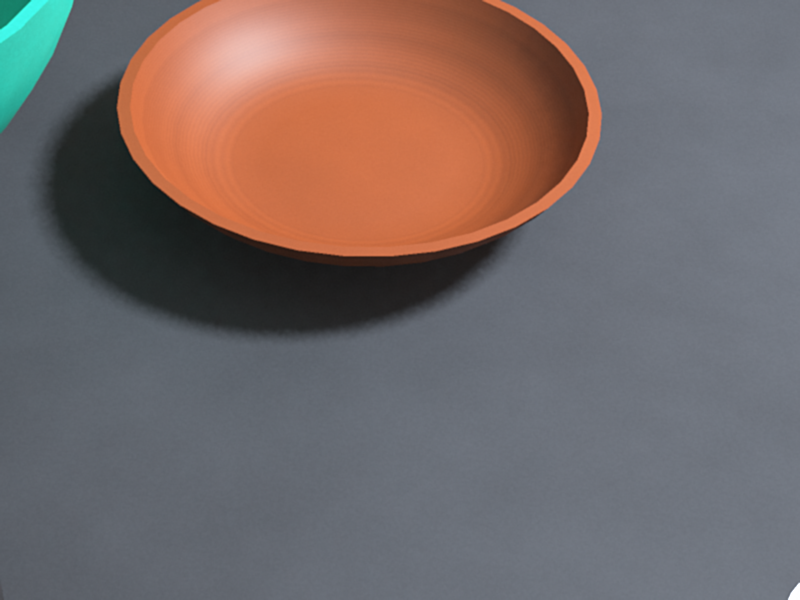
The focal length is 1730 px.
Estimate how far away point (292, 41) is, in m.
0.45
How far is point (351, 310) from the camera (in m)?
0.39
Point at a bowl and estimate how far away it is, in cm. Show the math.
Pixel: (359, 123)
Edges: (121, 133), (599, 133)
Size in the image = 599 − 121 = 478 px
True size ≈ 11.0 cm
Distance = focal length × true size ÷ size in the image = 1730 × 11.0 ÷ 478 = 39.8 cm
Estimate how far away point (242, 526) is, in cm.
34.0
